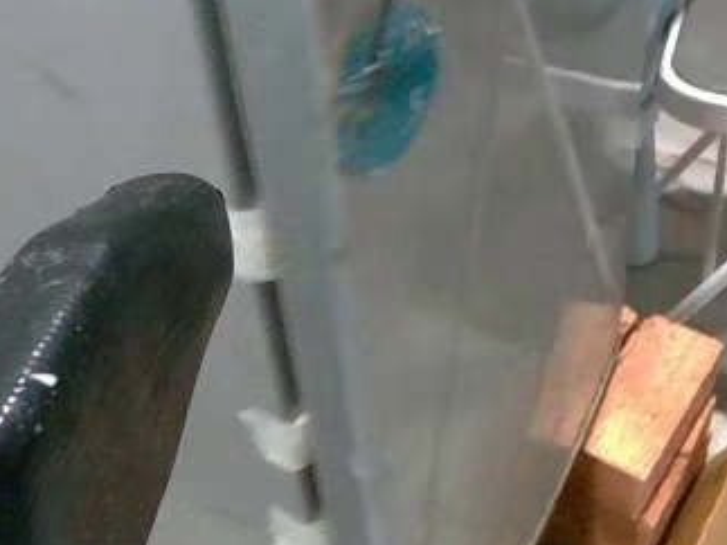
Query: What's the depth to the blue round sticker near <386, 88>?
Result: 37.0 cm or so.
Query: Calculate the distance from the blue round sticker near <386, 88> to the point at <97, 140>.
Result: Looks like 12.0 cm.
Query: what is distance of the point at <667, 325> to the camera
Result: About 95.9 cm from the camera.
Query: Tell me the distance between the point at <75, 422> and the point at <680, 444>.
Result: About 91.8 cm, straight-line.
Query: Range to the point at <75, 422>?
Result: It's 6.8 cm away.
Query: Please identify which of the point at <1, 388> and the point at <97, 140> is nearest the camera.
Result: Looks like the point at <1, 388>.
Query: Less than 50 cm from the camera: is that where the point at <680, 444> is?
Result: No
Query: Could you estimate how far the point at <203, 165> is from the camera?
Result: That's 35.8 cm.
